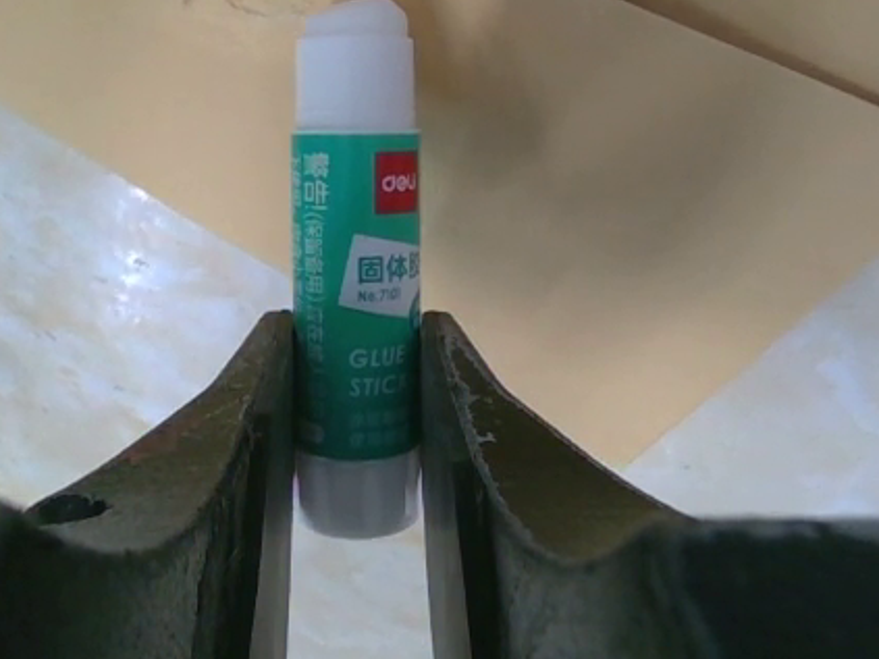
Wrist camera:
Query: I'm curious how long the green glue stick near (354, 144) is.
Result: 3.0 inches.
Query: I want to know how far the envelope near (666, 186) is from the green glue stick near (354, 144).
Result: 2.0 inches.
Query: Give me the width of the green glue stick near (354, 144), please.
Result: 0.7 inches.
